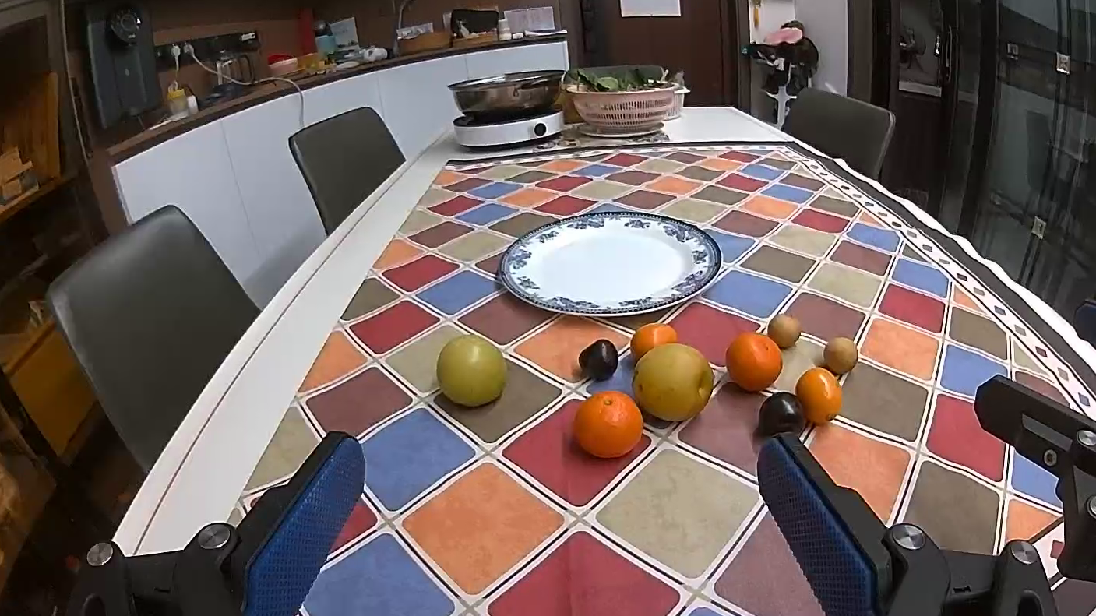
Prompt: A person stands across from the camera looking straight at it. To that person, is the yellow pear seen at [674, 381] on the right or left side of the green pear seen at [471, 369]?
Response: left

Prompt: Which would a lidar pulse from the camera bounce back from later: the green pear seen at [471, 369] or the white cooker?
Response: the white cooker

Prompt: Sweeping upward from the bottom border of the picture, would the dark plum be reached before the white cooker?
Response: yes

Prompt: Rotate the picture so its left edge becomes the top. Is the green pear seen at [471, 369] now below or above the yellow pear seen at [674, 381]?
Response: above

